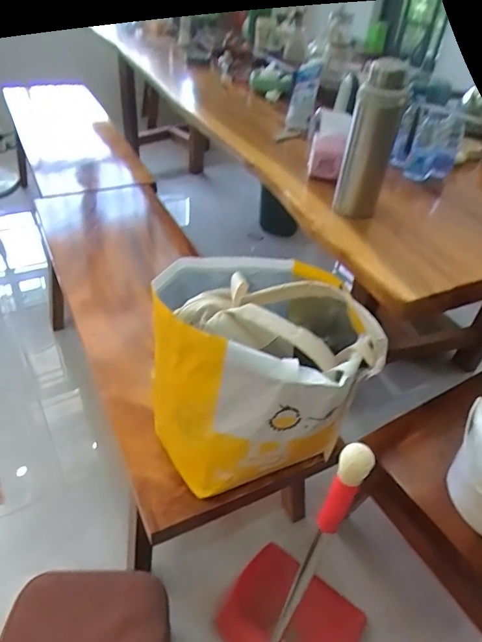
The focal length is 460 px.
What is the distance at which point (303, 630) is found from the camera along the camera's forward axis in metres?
0.996

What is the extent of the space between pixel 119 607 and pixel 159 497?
0.724 feet

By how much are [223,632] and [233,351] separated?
749 mm

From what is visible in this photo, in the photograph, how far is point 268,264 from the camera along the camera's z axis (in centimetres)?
83.2

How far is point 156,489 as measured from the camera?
78.9 centimetres

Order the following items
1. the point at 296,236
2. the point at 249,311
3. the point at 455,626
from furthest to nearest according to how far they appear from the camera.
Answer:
the point at 296,236
the point at 455,626
the point at 249,311

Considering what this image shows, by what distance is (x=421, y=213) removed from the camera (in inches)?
47.11

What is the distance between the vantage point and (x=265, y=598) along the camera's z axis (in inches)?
41.11

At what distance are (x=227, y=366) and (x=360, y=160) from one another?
1.676 feet

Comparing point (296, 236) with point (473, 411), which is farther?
point (296, 236)

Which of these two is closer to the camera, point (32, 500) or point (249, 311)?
point (249, 311)

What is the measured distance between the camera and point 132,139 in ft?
7.679

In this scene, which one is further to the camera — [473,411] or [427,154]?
[427,154]

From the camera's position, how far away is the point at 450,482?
823 millimetres

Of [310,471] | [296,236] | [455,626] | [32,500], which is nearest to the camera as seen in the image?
[310,471]

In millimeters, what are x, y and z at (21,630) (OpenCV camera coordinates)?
(-381, 538, 806)

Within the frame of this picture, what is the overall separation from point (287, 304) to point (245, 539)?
0.701 m

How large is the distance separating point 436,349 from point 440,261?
27.27 inches

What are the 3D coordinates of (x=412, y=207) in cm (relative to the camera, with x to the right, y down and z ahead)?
(43.9, -29.3, 119.0)

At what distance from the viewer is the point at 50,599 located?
2.743 ft

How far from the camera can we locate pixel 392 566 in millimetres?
1144

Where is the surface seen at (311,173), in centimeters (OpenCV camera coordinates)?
(16.2, -33.9, 106.4)

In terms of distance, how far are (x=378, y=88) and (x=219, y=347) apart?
538 mm
